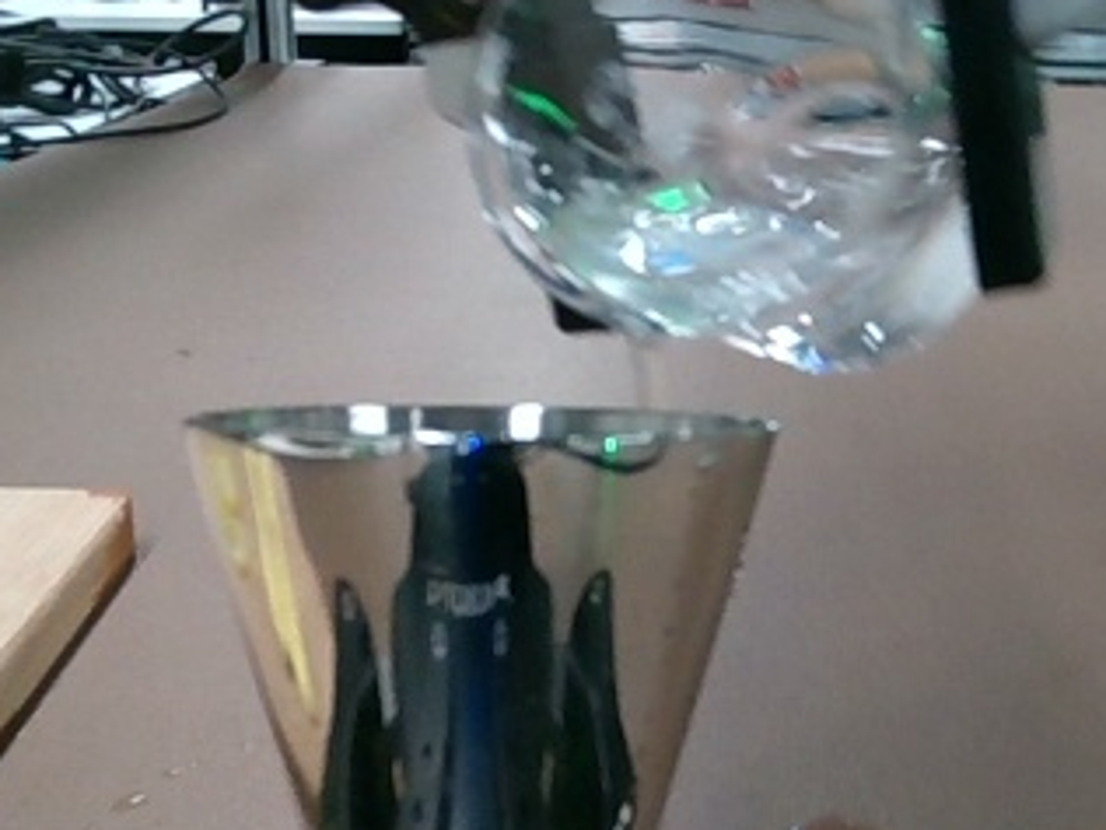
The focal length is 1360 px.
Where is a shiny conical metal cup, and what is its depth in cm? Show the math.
Position in the image: (607, 513)
Edges: (226, 559), (700, 671)
Span in pixels = √((700 − 226)² + (671 − 559)²) = 487 px
Actual span ≈ 3.8 cm
Distance = focal length × actual span ÷ span in pixels = 1360 × 3.8 ÷ 487 = 10.6 cm
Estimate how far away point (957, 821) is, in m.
0.260
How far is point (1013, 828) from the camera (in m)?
0.258
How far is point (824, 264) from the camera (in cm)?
21.6
